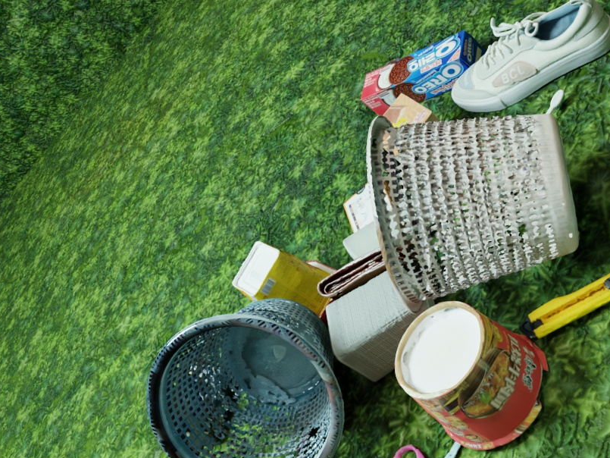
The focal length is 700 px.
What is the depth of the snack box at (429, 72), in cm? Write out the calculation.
Edge pixels: (361, 101), (483, 49)
True span ≈ 20.9 cm
Span in pixels = √((483 - 361)² + (101 - 49)²) = 133 px
Depth = focal length · true span / span in pixels = 700 · 20.9 / 133 = 110.0 cm
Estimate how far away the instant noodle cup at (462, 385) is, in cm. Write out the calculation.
Edge pixels: (418, 316), (529, 426)
True span ≈ 16.3 cm
Span in pixels = √((529 - 418)² + (426 - 316)²) = 156 px
Depth = focal length · true span / span in pixels = 700 · 16.3 / 156 = 73.1 cm
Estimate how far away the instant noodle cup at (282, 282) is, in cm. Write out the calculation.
Edge pixels: (240, 267), (329, 300)
True span ≈ 13.8 cm
Span in pixels = √((329 - 240)² + (300 - 267)²) = 95 px
Depth = focal length · true span / span in pixels = 700 · 13.8 / 95 = 101.7 cm
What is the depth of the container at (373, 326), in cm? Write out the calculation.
Edge pixels: (388, 273), (336, 358)
True span ≈ 12.4 cm
Span in pixels = √((388 - 336)² + (358 - 273)²) = 100 px
Depth = focal length · true span / span in pixels = 700 · 12.4 / 100 = 86.8 cm
